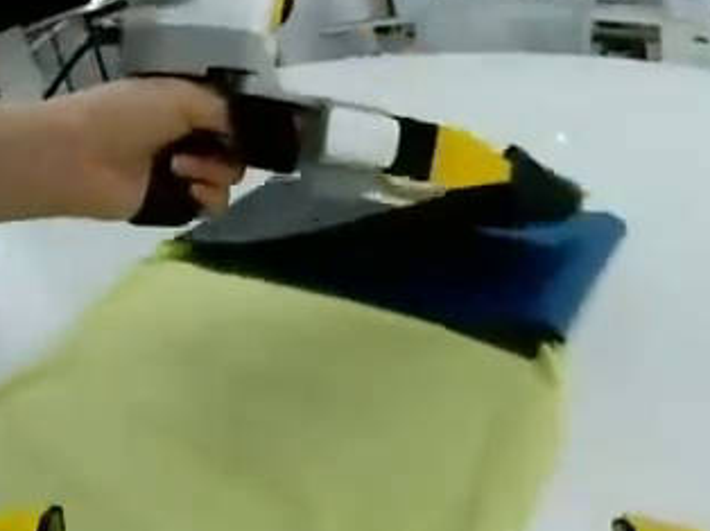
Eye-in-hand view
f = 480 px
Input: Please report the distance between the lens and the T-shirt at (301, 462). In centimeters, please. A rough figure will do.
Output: Maybe 20 cm.
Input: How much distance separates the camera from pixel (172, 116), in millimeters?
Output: Estimated at 171 mm.
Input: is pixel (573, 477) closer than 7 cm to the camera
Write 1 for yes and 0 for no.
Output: 0
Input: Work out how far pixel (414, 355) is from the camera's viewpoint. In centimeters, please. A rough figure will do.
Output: Roughly 24 cm.
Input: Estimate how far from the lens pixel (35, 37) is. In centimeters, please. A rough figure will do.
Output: 405 cm.
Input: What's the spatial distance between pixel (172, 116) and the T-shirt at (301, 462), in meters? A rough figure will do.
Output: About 0.16 m apart.
